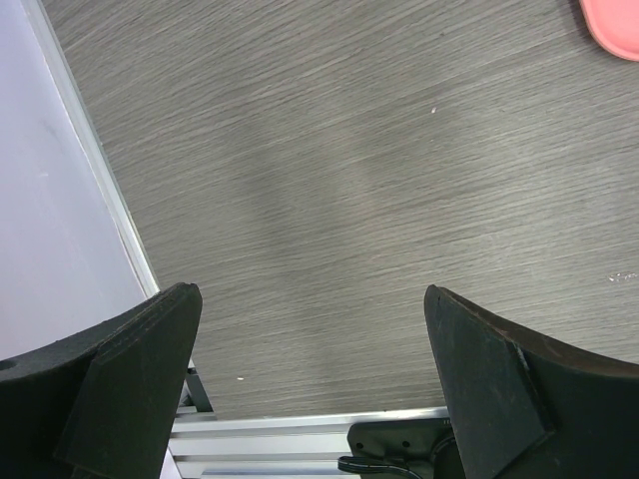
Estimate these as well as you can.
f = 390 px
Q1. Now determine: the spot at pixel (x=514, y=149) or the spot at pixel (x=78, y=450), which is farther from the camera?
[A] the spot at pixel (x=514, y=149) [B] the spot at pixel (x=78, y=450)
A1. A

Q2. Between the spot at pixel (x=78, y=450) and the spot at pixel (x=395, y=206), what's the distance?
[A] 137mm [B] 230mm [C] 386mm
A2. B

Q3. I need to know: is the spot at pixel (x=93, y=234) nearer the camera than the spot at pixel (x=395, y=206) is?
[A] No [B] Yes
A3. A

